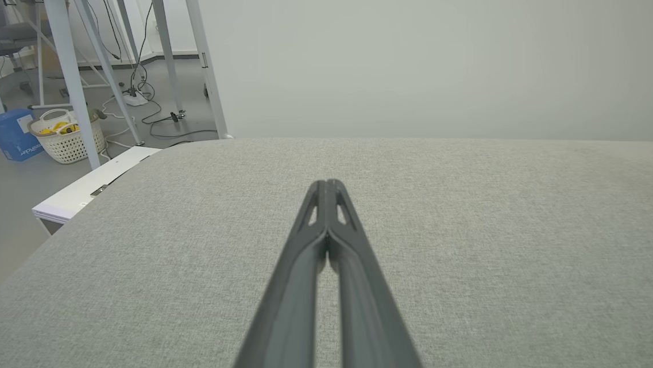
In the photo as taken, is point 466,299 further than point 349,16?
No

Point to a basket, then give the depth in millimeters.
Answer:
(65, 139), 1117 millimeters

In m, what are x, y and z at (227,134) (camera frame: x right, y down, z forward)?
(-0.279, -0.139, 0.769)

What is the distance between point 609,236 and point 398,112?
1.544ft

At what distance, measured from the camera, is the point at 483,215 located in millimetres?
296

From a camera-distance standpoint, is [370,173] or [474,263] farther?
[370,173]

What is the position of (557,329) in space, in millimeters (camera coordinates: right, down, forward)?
(166, 105, 204)

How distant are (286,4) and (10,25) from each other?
8.642 ft

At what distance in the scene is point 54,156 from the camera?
1.163m

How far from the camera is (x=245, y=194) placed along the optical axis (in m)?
0.339

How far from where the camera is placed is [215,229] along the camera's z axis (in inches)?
11.56

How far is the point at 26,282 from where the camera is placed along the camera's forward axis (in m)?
0.255

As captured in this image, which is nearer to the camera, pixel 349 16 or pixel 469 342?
pixel 469 342

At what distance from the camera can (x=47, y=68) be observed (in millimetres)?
1986

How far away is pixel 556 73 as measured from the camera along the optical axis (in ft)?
1.892

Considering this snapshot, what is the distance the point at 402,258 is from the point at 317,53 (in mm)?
511

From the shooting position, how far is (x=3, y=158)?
1310mm

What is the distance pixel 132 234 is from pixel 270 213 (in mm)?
153
